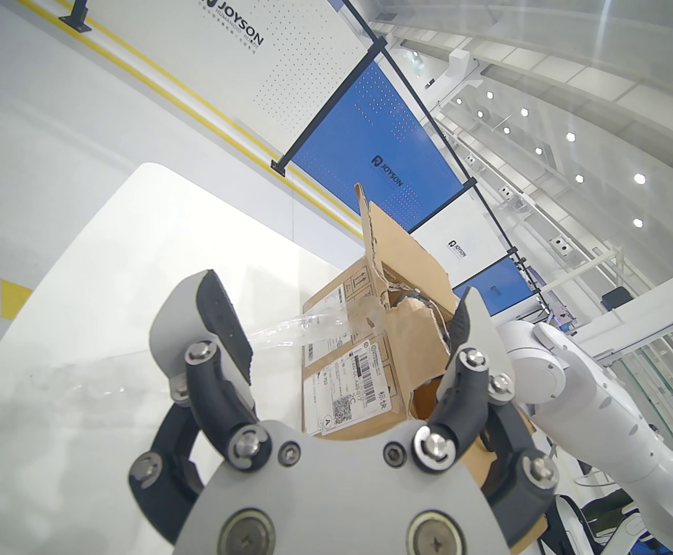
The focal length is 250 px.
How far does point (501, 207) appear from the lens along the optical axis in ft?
19.665

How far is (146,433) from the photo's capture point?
8.41 inches

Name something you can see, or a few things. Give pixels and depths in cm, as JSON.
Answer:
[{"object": "blue panel", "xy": [378, 131], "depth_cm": 196.5}, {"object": "white wall panel", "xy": [210, 63], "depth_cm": 153.1}, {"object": "box", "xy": [405, 247], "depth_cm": 49.1}]

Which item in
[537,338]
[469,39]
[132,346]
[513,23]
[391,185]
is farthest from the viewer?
[469,39]

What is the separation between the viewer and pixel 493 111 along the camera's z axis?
21.754 ft

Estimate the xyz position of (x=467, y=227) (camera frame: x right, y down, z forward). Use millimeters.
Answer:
(1405, -571, 2803)

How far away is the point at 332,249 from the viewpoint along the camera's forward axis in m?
2.019

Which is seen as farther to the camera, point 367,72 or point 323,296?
point 367,72

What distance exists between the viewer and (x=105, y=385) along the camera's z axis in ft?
0.694

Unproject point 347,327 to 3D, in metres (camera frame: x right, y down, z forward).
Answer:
(0.008, 0.066, 0.339)

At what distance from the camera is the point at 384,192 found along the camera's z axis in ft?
7.822

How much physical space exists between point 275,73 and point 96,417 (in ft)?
6.760

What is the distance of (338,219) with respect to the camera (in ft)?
7.750

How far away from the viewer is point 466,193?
2.473m

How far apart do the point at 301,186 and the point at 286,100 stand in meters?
0.638

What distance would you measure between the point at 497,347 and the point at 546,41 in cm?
785.1

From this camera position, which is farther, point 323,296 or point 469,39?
point 469,39

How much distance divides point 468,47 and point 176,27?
747.5 cm
